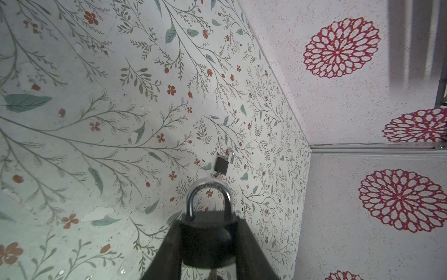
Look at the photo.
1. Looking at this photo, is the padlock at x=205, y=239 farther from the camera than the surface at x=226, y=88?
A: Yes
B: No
B
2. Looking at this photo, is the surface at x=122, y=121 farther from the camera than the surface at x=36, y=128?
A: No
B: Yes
B
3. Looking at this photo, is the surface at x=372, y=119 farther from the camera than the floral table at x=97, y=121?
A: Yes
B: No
A
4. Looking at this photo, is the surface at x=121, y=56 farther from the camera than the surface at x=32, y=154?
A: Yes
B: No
A
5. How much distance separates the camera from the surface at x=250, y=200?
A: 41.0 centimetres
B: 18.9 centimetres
A
